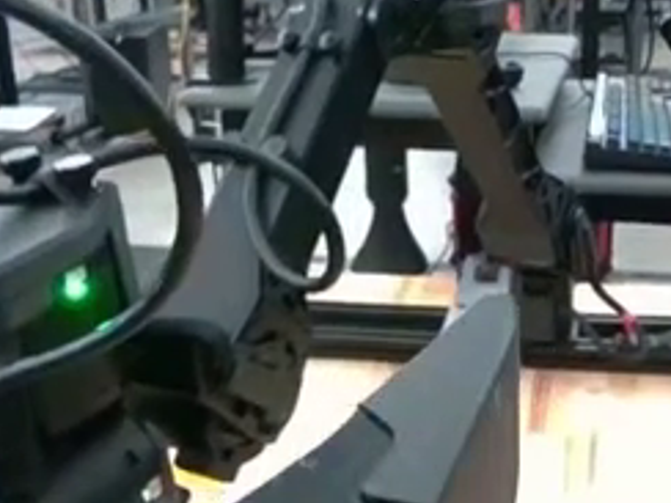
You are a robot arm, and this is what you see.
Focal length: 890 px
Say the depth of point (631,116). [m] Just the number. -> 1.151
what depth is point (358,353) at
[m] Just the number. -> 0.784
Kindly provide the distance between point (622,342) and point (614,163). [m] Just the number. -> 0.349
how far away is point (336,86) from the camera in this shot
[m] Just the number. -> 0.428
Measured from the camera, is point (622,342) farther than point (614,163)? (Y/N) -> N
Is point (537,342) more than 0.3 metres from where the picture was taken? (Y/N) -> Y
what depth is point (570,207) at
[m] Just the number. -> 0.704
